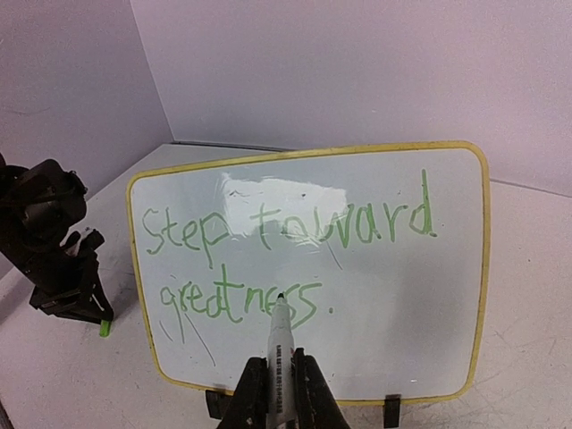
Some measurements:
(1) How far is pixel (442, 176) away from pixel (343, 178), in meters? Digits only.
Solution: 0.071
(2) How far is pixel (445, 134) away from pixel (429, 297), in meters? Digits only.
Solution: 0.401
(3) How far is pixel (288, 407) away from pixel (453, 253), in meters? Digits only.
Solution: 0.180
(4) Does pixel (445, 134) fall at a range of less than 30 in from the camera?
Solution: yes
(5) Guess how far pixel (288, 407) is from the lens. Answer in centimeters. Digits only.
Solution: 7.2
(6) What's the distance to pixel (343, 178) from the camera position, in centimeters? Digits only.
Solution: 20.8
